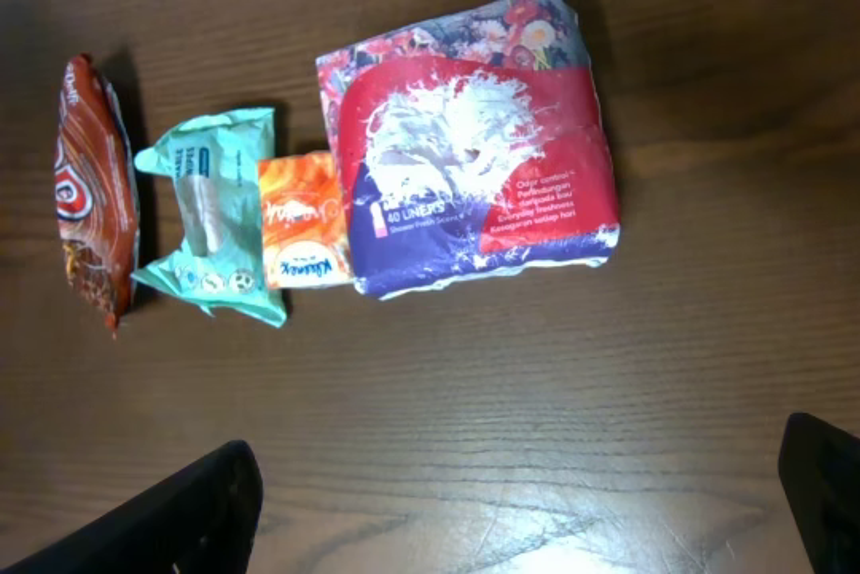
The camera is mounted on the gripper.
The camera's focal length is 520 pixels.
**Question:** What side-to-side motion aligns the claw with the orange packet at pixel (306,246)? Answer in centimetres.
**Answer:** left 10.7 centimetres

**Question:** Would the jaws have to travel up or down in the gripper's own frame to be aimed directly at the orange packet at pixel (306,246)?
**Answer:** down

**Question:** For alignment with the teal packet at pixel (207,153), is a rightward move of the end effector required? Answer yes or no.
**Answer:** no

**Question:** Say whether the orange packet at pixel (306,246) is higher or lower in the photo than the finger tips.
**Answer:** higher

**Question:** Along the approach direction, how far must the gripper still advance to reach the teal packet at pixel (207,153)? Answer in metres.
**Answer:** 0.216 metres

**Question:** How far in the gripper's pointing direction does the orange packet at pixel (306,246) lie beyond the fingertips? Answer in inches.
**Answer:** 7.3 inches

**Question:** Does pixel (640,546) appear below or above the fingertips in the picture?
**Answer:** below

